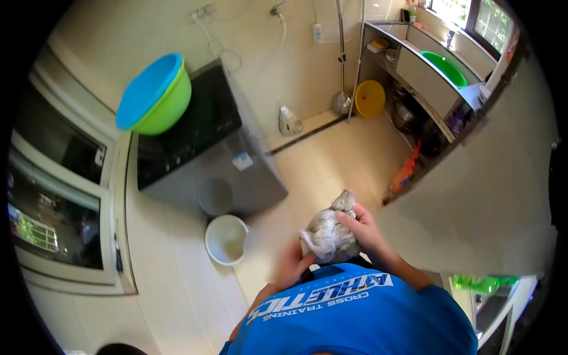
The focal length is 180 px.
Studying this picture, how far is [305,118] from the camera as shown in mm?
1614

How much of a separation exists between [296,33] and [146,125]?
91.8 cm

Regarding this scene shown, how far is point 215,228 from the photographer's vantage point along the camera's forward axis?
114.6cm

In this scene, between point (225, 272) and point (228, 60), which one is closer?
point (228, 60)

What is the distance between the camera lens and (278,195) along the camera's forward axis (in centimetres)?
131.5

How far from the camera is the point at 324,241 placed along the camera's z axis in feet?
0.979

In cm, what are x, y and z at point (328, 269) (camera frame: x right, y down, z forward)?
(9.4, 19.5, 37.4)

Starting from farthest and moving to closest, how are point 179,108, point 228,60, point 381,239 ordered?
point 228,60
point 179,108
point 381,239

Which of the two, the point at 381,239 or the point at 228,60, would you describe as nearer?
the point at 381,239

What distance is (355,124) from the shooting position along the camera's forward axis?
153.6 cm

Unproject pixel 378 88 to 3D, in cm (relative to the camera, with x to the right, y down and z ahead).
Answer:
(82.7, -86.0, 132.8)

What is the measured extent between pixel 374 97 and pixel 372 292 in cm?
171.0

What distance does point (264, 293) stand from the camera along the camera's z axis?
31.3 cm

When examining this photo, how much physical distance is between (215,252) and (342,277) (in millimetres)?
1057

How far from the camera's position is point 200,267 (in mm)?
904

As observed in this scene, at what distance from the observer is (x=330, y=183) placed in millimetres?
1383

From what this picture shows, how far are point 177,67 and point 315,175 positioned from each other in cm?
117.7

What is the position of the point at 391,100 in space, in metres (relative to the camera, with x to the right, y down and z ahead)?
(0.997, -0.787, 1.386)

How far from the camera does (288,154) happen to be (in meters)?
1.492

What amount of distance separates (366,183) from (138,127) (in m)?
1.511

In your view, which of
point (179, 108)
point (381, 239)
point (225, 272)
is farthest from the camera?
point (225, 272)

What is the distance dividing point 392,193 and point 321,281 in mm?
1152
